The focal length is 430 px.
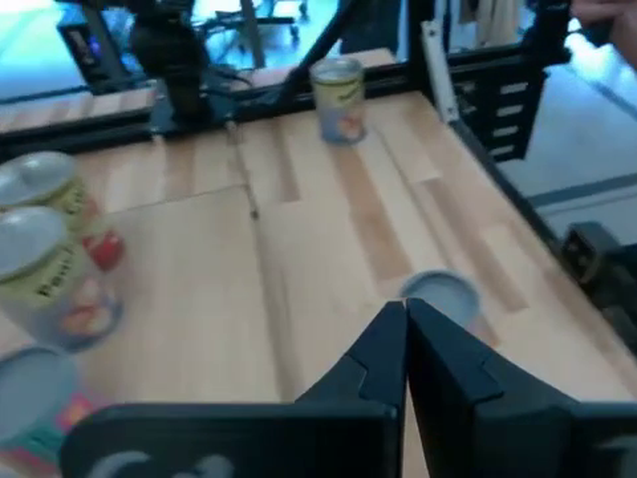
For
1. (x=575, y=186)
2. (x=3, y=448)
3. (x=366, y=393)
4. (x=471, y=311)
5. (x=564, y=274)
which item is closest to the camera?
(x=366, y=393)

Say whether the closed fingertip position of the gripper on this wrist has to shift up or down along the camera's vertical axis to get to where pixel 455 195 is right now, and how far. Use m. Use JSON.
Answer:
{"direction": "up", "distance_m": 0.072}

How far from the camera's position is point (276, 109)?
68.4 cm

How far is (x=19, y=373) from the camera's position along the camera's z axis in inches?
11.52

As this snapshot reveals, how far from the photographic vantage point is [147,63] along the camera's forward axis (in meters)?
0.60

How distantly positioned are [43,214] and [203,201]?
170mm

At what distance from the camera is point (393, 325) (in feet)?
0.28

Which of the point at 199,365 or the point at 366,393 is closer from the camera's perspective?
the point at 366,393

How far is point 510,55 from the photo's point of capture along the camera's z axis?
0.72m

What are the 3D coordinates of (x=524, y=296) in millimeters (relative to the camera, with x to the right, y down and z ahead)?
(198, 55, 393)

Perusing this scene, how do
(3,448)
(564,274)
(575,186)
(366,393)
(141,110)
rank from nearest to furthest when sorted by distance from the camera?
(366,393) < (3,448) < (564,274) < (141,110) < (575,186)

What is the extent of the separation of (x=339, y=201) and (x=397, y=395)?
471 mm

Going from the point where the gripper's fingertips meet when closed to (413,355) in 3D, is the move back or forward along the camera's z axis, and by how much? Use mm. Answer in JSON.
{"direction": "back", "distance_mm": 20}

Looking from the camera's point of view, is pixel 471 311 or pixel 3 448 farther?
pixel 471 311

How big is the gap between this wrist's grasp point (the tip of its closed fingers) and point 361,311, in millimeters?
304

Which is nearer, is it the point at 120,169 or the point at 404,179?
the point at 404,179

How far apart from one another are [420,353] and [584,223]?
1.214ft

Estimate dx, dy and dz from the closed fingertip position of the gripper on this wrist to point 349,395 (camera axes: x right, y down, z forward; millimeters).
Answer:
(-17, 2, -48)

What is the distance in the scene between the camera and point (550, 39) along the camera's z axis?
68.8cm

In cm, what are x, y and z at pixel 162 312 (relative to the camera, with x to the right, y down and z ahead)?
(-13.1, 6.3, 38.0)

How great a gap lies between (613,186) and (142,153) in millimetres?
1870

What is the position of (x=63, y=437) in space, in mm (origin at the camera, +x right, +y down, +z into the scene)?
(-156, 122, 278)

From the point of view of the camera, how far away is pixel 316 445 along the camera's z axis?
0.04 meters

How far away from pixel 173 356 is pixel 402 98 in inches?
20.80

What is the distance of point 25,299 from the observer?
0.31 m

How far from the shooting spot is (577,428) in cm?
3.4

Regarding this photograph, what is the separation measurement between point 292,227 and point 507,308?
0.25 m
